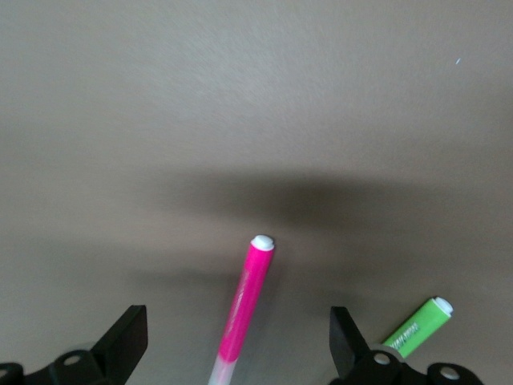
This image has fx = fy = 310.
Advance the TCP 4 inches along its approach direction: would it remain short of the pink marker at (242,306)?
No.
